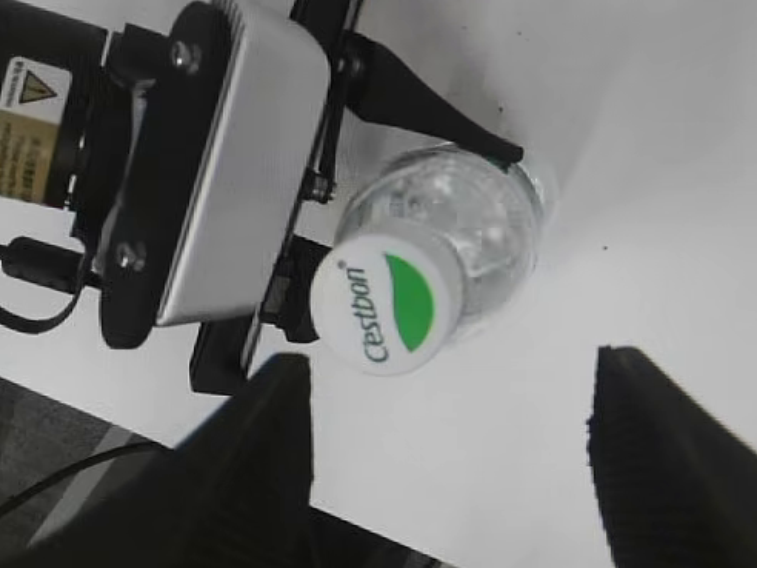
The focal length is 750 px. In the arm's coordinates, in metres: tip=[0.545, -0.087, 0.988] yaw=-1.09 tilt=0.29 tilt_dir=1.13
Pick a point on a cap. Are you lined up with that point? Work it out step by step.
Cap: at (386, 304)
Going straight down, the gripper lands at: (514, 257)
Gap right in the image ≈ -0.020 m
Gap up in the image ≈ 0.007 m (measured in the arm's xy plane; from this camera angle, the point appears below the landing spot)
Image right, in the arm's axes = (cos(yaw), sin(yaw)) = (cos(-1.09), sin(-1.09)) = (0.462, -0.887)
Image up, in the arm's axes = (-sin(yaw), cos(yaw)) = (0.887, 0.462)
Move = gap right × image right + gap up × image up = -0.020 × (0.462, -0.887) + 0.007 × (0.887, 0.462) = (-0.003, 0.021) m
Goal = tip + move = (0.545, -0.087) + (-0.003, 0.021) = (0.542, -0.066) m
Length of the move = √((-0.003)² + 0.021²) = 0.021 m
Lined up (within 0.02 m)? 0.021 ≥ 0.02, so no
